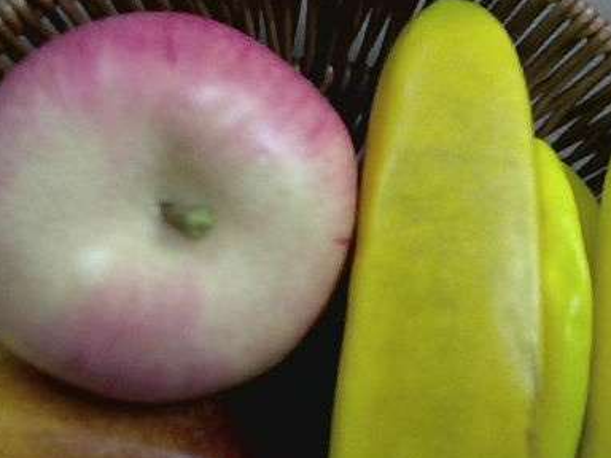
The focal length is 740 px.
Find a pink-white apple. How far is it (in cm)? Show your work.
Location: (151, 194)
Edge pixels: (66, 379), (239, 32)
Size in pixels = √((239 − 66)² + (379 − 32)²) = 388 px
Actual size ≈ 7.5 cm
Depth = focal length × actual size ÷ size in pixels = 740 × 7.5 ÷ 388 = 14.3 cm
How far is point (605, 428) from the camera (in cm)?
13.5
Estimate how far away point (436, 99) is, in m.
0.148
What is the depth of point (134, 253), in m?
0.132
